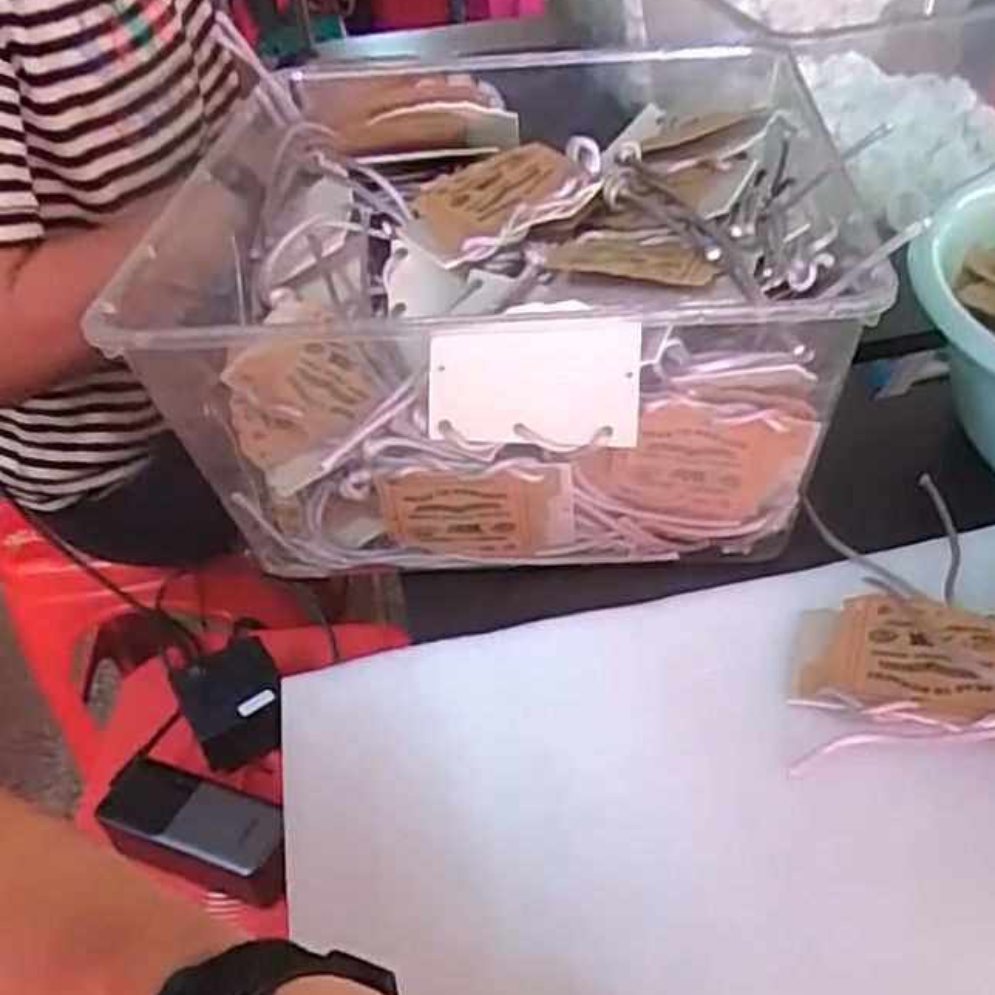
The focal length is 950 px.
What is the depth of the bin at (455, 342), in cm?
51.5
